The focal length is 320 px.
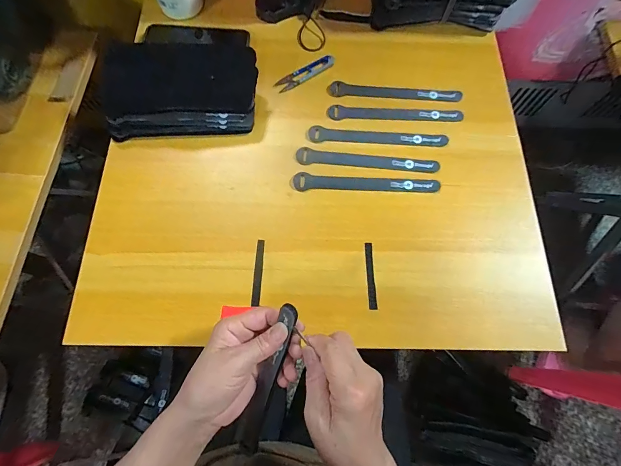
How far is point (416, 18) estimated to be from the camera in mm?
528

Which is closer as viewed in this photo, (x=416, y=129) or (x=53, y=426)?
(x=416, y=129)

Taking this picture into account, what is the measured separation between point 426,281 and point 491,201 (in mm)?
149

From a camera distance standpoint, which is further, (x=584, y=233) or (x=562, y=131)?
(x=562, y=131)

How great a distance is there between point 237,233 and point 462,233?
0.30m

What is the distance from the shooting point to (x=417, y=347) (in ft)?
1.24

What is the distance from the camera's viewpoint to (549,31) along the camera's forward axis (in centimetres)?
63.7

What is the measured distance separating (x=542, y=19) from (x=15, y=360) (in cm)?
148.1

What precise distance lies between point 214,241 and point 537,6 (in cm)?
72.7

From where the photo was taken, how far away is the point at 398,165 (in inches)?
17.89

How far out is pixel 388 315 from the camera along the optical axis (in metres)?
0.39

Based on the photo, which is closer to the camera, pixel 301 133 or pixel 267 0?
pixel 301 133

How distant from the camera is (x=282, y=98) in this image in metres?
0.49

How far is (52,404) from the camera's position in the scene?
33.84 inches

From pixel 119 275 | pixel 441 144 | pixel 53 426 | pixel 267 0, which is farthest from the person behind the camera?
pixel 53 426

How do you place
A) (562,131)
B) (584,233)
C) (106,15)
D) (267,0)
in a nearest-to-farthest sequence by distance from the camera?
(267,0) → (106,15) → (584,233) → (562,131)

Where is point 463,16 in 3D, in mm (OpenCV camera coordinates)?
(248, -350, 526)

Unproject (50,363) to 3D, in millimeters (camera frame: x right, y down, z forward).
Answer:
(-712, 357, 890)

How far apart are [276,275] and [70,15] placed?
2.052 feet

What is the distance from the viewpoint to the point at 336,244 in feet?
1.39

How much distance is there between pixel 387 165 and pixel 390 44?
22.2cm

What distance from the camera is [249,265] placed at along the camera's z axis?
16.17 inches

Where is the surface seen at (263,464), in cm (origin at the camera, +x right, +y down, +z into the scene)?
(-6.0, 29.2, 41.0)
